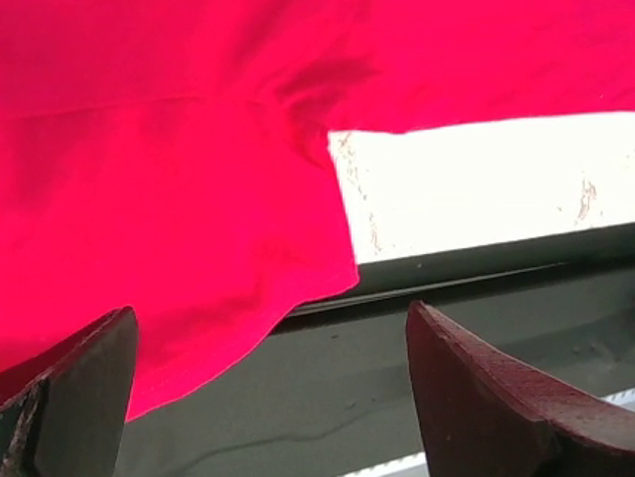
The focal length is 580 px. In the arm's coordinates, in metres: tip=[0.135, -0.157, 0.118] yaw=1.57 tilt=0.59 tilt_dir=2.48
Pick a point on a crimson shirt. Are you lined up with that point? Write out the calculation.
Crimson shirt: at (90, 115)
Spot straight below the gripper: (171, 198)
Gap right in the picture ≈ -0.028 m
Gap up in the picture ≈ 0.036 m
Picture right, in the arm's axes = (cos(yaw), sin(yaw)) = (cos(1.57), sin(1.57)) = (0.001, 1.000)
Picture up, in the arm's axes = (-sin(yaw), cos(yaw)) = (-1.000, 0.001)
Move = gap right · picture right + gap up · picture up = -0.028 · (0.001, 1.000) + 0.036 · (-1.000, 0.001) = (-0.036, -0.028) m
Goal = tip + move = (0.135, -0.157) + (-0.036, -0.028) = (0.099, -0.185) m
Length of the move = √((-0.036)² + (-0.028)²) = 0.046 m
Lined up (within 0.02 m)? 0.046 ≥ 0.02, so no
